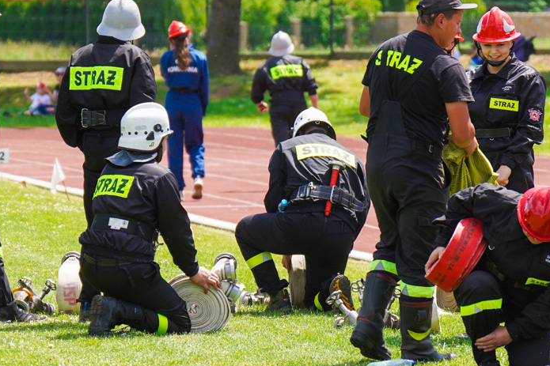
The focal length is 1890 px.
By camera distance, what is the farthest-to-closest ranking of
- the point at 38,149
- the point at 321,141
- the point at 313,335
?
the point at 38,149, the point at 321,141, the point at 313,335

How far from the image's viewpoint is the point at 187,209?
25.1m

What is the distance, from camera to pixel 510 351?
1079 centimetres

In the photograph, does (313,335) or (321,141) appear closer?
(313,335)

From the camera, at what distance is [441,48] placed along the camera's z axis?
11.0 meters

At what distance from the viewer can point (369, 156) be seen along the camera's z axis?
11.3 metres

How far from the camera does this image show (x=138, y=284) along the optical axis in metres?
12.3

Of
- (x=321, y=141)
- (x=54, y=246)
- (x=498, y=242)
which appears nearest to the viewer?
(x=498, y=242)

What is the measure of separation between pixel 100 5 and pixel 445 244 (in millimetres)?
60917

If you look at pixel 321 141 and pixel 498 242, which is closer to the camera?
pixel 498 242

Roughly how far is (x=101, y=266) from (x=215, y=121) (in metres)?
39.3

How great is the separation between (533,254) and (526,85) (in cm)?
375

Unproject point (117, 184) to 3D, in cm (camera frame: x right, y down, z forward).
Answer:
(-103, 1, 1237)

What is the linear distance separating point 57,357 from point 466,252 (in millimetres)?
2432

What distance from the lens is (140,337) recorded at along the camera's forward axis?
40.0ft

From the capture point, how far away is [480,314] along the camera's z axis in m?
10.6

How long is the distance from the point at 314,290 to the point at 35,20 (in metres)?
55.7

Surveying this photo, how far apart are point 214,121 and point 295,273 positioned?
37.1 meters

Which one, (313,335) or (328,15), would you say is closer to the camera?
(313,335)

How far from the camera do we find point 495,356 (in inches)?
432

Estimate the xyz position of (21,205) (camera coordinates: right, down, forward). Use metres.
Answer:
(-3.28, 0.29, 24.38)

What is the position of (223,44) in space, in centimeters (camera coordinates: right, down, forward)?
(-169, -454, 6188)

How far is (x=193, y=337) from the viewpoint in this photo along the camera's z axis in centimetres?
1234
